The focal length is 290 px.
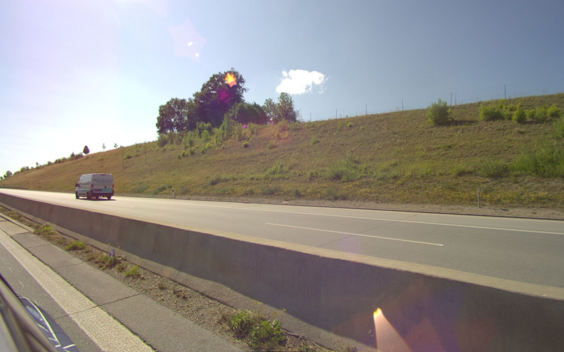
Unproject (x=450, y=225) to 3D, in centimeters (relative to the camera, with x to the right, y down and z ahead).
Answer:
(586, 166, 991)

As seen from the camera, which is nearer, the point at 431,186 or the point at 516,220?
the point at 516,220

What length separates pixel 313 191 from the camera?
22314 mm

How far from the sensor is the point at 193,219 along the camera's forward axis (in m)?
12.4

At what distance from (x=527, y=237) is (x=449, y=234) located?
1863mm

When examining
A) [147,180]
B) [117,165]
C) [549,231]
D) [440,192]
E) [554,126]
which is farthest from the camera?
[117,165]

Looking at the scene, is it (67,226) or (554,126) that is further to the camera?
(554,126)

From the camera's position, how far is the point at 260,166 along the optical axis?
33.7m

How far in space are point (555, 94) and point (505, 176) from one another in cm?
1631

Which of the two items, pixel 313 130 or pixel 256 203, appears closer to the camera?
pixel 256 203

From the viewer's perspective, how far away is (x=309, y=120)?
45544 mm

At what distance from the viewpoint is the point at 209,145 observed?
57.3 m

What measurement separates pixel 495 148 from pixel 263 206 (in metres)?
15.9

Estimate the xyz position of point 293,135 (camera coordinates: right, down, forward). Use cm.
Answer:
(231, -574, 4354)

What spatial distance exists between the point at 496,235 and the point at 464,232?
0.74 meters

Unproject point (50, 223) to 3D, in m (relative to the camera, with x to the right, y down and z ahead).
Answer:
(-7.56, 1.56, 9.77)

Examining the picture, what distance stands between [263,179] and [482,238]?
72.4 feet

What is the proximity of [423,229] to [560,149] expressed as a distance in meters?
13.2

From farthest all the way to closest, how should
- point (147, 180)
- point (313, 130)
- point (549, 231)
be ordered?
point (147, 180)
point (313, 130)
point (549, 231)

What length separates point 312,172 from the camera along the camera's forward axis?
2573 centimetres

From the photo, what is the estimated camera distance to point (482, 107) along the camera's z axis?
82.1 feet

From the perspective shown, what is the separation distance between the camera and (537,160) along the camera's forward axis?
15.8 m

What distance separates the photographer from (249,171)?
33205 millimetres
